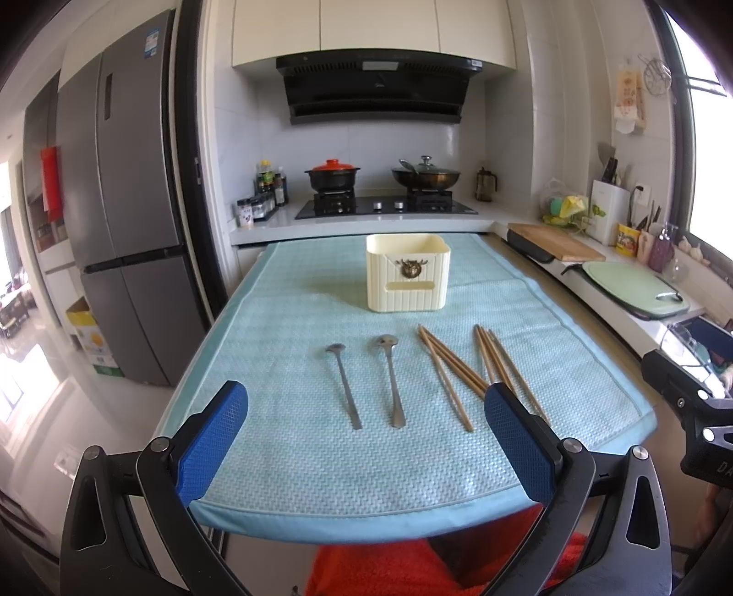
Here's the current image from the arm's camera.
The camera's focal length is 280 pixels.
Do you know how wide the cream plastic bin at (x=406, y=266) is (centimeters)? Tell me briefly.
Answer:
Looks like 15 cm.
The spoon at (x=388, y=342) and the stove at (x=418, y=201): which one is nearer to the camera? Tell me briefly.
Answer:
The spoon is closer.
